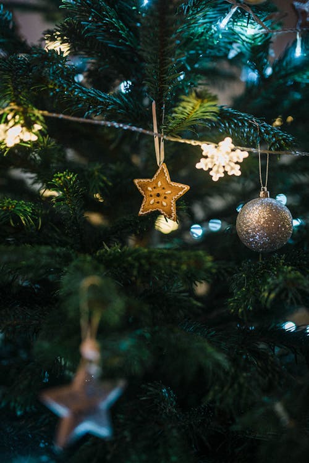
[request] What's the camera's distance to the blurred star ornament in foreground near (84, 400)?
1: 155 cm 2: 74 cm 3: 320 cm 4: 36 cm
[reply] 4
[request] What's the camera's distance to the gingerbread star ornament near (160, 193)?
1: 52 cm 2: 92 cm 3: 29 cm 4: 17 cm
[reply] 1
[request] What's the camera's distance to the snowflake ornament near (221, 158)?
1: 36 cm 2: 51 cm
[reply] 2
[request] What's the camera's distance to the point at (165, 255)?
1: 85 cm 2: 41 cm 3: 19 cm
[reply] 2
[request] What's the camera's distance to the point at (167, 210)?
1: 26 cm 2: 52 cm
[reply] 2
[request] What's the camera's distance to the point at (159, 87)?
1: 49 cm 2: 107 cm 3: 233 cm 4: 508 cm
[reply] 1
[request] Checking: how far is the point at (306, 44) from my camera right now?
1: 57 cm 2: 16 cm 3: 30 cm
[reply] 1
